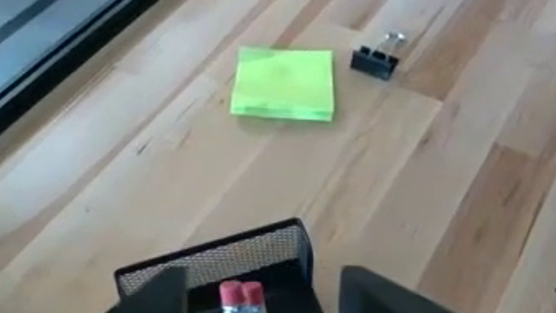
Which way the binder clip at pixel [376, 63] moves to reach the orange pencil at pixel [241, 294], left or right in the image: left.
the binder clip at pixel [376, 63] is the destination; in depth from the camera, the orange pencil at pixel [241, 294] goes farther
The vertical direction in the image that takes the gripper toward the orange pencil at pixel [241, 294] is down.
